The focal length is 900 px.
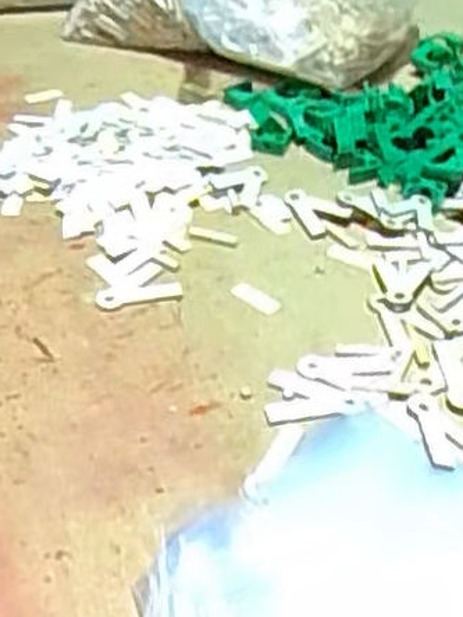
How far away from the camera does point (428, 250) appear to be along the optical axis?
51.7 cm

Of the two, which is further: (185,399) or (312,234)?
(312,234)

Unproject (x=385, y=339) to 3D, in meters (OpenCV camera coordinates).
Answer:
(0.078, 0.015, 0.460)

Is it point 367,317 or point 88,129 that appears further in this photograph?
point 88,129

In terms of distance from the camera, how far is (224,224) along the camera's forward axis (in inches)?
21.26

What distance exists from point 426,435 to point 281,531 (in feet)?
0.280

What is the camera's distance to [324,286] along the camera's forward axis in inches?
19.61

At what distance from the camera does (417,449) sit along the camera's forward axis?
40.2 centimetres

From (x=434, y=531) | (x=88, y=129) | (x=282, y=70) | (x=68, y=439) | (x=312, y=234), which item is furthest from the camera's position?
(x=282, y=70)

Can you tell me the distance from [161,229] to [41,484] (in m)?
0.189

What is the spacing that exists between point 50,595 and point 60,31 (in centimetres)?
53.2

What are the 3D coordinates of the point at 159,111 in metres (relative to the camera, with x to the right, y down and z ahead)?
(-0.052, -0.142, 0.640)

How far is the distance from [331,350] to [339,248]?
93mm

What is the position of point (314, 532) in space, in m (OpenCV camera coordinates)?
(0.033, 0.088, 0.362)

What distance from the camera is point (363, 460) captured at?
396 mm

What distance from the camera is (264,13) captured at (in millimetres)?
653

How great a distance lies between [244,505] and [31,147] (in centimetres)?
31.5

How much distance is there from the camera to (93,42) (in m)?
0.724

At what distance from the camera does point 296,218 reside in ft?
1.780

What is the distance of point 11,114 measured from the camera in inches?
25.05

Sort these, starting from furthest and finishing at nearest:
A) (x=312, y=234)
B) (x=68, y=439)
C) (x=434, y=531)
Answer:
(x=312, y=234)
(x=68, y=439)
(x=434, y=531)

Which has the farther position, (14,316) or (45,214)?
(45,214)

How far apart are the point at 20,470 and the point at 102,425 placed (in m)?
0.042
